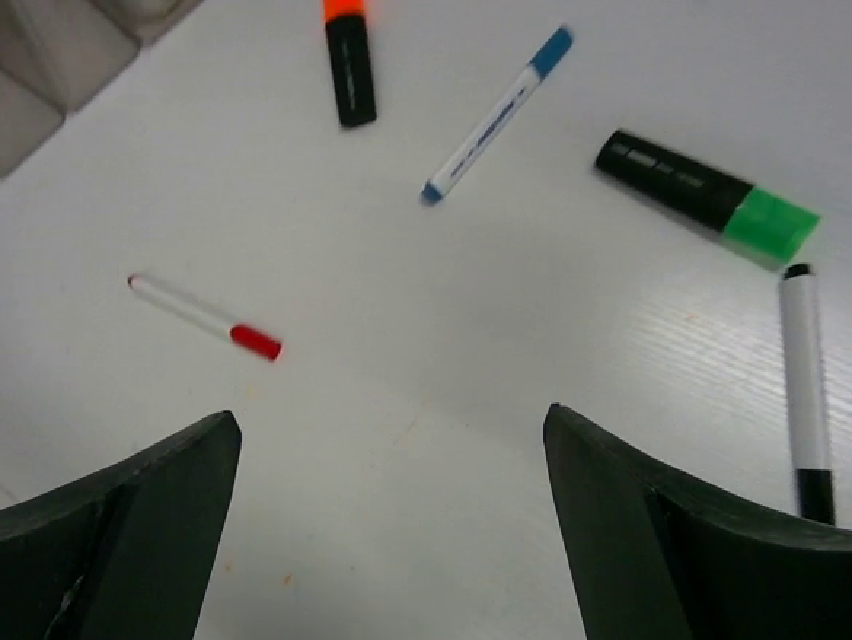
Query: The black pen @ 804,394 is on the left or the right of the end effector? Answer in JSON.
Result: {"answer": "right"}
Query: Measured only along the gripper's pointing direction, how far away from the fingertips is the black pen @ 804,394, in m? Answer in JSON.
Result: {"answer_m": 0.062}
